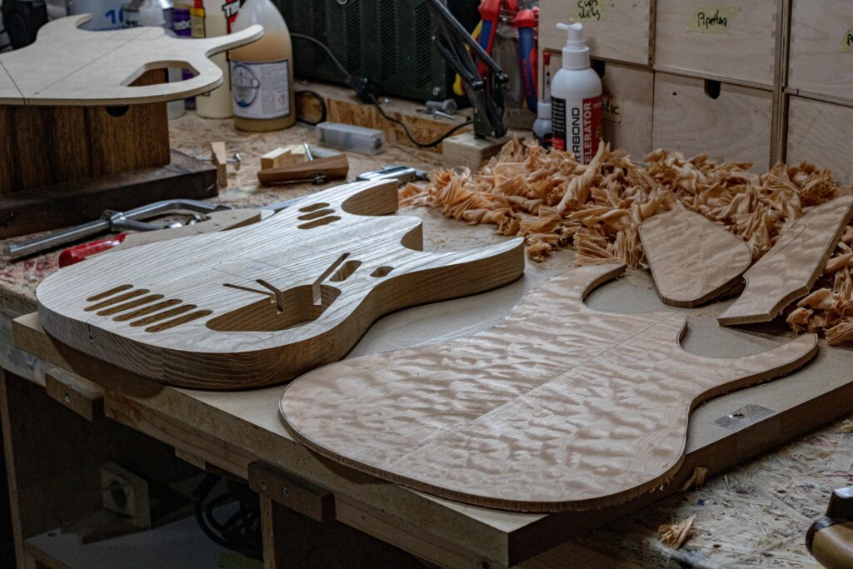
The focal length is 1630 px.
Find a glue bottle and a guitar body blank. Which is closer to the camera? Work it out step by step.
Glue bottle: pixel (576, 99), depth ≈ 196.5 cm
Guitar body blank: pixel (528, 405), depth ≈ 136.8 cm
Comparison: 136.8 < 196.5
Answer: guitar body blank
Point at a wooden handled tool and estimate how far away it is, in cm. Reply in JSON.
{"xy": [307, 172], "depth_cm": 201.1}
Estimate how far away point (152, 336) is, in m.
1.449
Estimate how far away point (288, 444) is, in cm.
137.1
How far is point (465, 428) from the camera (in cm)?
134.4
